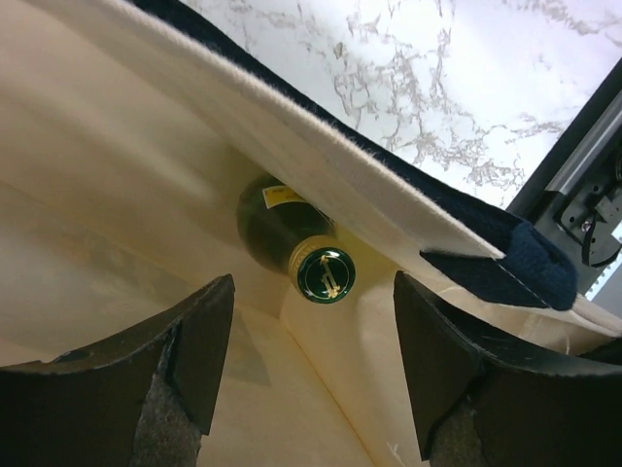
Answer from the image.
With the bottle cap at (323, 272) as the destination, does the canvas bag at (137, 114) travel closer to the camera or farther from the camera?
Closer

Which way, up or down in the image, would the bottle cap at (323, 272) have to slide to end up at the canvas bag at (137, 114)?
Up

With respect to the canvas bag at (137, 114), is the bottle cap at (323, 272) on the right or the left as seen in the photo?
Right

